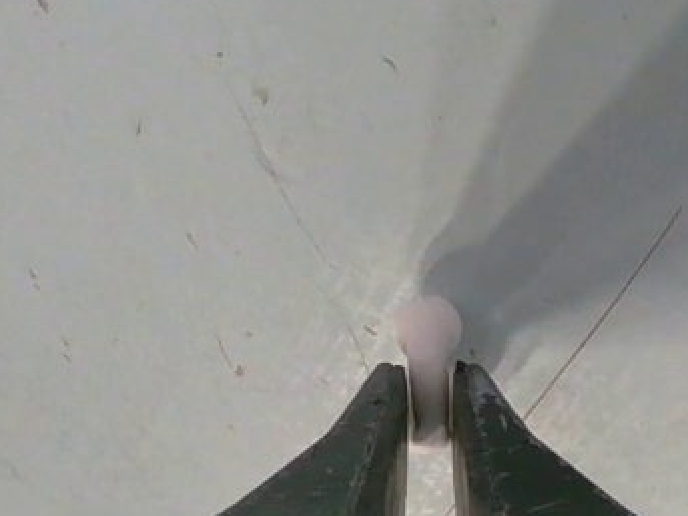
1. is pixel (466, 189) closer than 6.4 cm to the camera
no
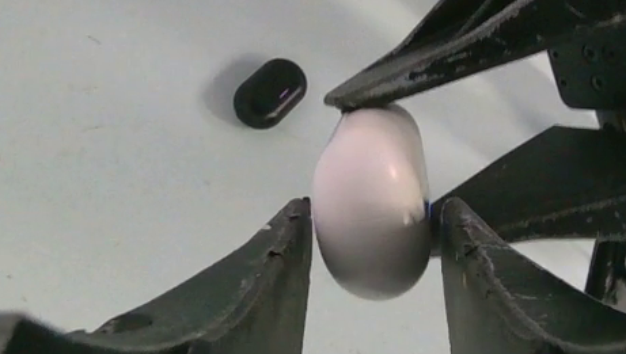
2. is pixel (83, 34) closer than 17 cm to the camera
no
